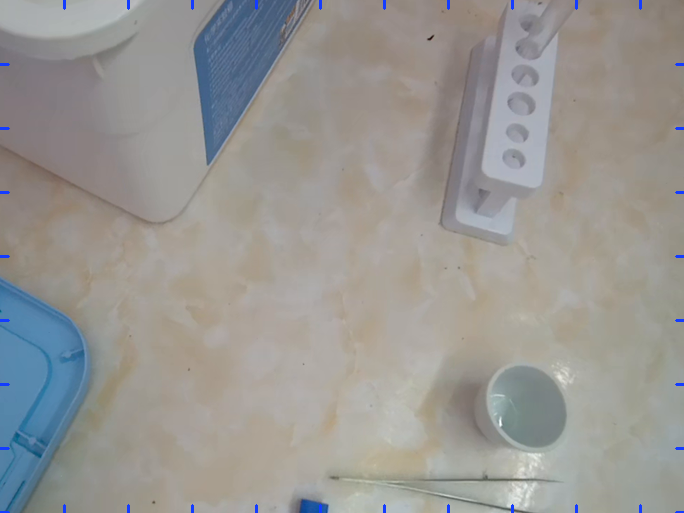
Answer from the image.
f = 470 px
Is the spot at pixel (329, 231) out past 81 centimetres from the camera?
no
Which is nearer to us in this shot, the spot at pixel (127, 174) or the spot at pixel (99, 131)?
the spot at pixel (99, 131)
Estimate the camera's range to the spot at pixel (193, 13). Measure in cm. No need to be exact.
21 centimetres
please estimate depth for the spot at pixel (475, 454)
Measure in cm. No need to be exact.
28 centimetres
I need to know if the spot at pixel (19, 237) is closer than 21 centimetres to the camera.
no
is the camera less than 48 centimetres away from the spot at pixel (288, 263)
yes
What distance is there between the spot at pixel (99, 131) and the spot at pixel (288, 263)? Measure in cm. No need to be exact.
14 centimetres
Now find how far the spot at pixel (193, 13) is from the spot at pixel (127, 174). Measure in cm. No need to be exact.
9 centimetres
